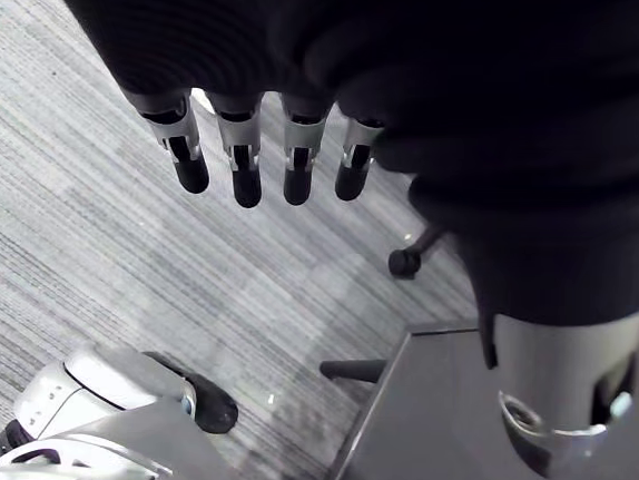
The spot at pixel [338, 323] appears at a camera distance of 66.0 cm.
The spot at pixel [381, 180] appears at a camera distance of 76.6 cm.
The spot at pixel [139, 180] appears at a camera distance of 58.1 cm.
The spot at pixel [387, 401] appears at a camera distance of 39.4 cm.
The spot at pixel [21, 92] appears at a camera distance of 53.8 cm.
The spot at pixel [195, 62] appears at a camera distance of 7.3 cm.
